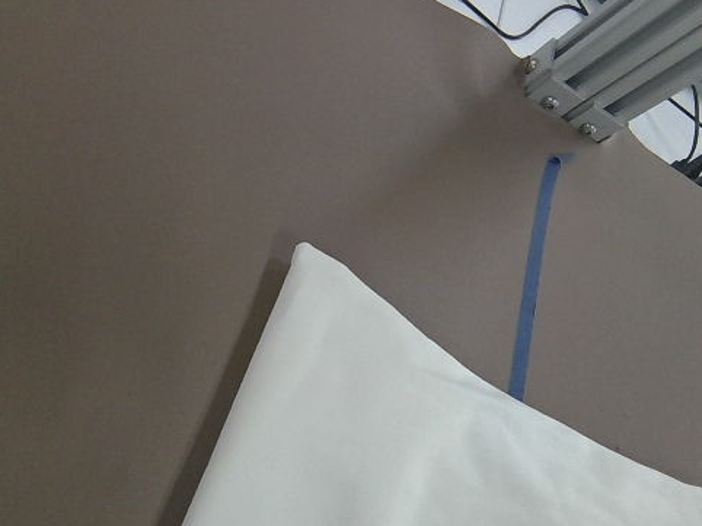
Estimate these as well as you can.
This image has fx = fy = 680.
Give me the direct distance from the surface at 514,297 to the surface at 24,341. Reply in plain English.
0.246 m
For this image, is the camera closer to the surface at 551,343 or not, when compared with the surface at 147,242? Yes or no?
no
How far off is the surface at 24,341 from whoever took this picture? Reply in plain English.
The surface at 24,341 sits about 0.243 m away.
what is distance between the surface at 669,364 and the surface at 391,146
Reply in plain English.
I'd say 0.219 m.
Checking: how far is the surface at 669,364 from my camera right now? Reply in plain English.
Maybe 0.418 m.
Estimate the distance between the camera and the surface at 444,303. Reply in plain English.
Roughly 0.347 m from the viewpoint.
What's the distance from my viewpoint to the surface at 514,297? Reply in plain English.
The surface at 514,297 sits about 0.372 m away.
